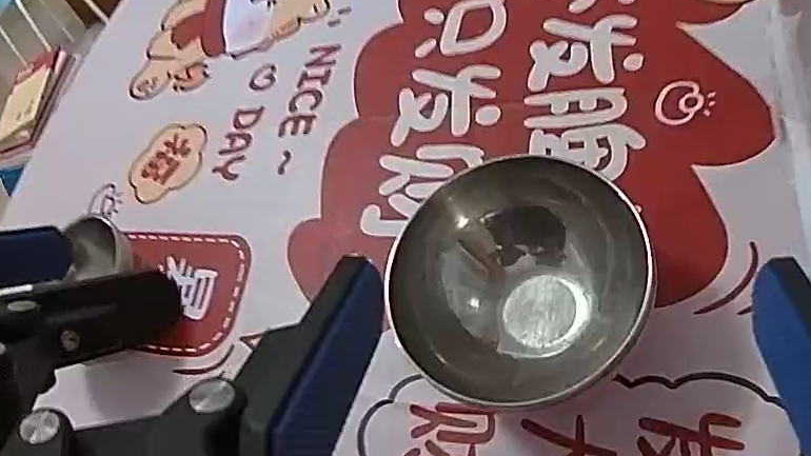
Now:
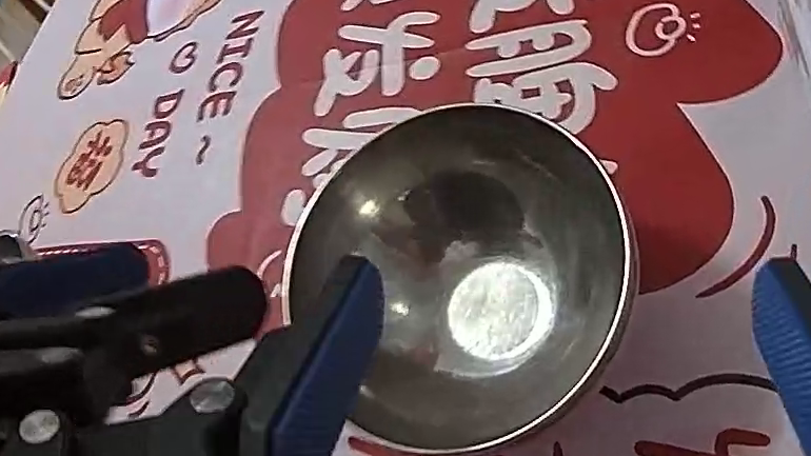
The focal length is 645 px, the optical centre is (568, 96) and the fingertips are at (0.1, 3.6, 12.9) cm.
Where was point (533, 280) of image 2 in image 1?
[573, 290]
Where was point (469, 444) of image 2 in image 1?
[520, 404]
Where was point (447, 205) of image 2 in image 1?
[510, 229]
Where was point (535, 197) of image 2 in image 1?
[579, 228]
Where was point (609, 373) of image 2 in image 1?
[624, 364]
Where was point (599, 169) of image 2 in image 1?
[631, 210]
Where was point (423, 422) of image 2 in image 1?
[487, 387]
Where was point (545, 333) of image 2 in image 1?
[579, 330]
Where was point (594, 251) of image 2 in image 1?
[623, 272]
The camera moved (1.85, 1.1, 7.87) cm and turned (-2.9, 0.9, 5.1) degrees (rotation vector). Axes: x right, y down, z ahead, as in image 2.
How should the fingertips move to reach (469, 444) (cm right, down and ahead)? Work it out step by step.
Same point in image 1: (520, 404)
Lens distortion: too large to triangulate
Estimated depth ≈ 16.4 cm
Right of the camera ≈ -2.8 cm
Down from the camera ≈ 10.0 cm
From the fingertips = (right, down, depth) − fingertips = (-2.8, 10.0, 16.4) − (0.1, 3.6, 12.9) = (-2.9, 6.4, 3.5) cm
Between the fingers? no
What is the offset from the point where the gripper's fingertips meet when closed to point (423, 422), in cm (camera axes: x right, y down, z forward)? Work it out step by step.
Same point in image 1: (487, 387)
Lens distortion: too large to triangulate
Estimated depth ≈ 17.6 cm
Right of the camera ≈ -4.4 cm
Down from the camera ≈ 10.0 cm
From the fingertips = (right, down, depth) − fingertips = (-4.4, 10.0, 17.6) − (0.1, 3.6, 12.9) = (-4.5, 6.4, 4.7) cm
Between the fingers? no
